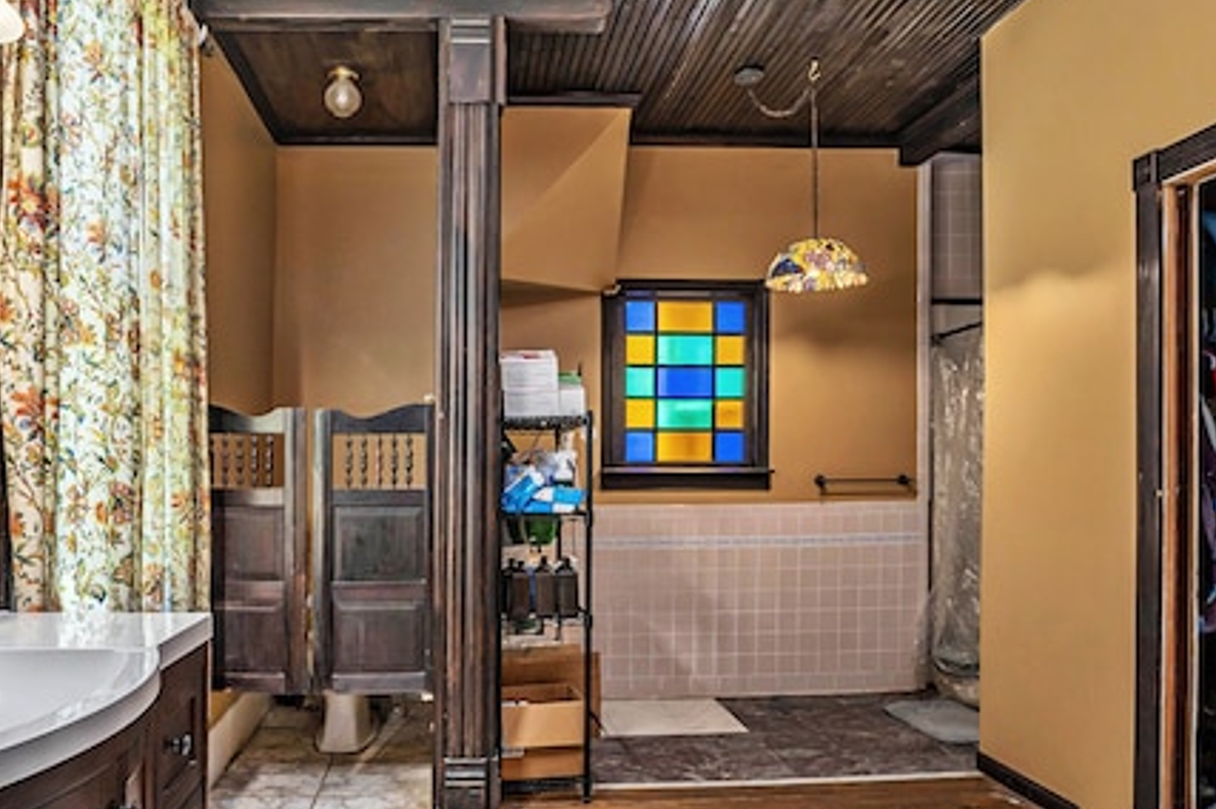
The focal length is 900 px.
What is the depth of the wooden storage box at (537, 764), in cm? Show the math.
Edge pixels: (500, 766), (583, 763)
Physical size ≈ 29.7 cm
Size in the image = sqrt((583 - 500)^2 + (766 - 763)^2) = 83 px
Depth = focal length * physical size / size in the image = 900 * 29.7 / 83 = 322.0 cm
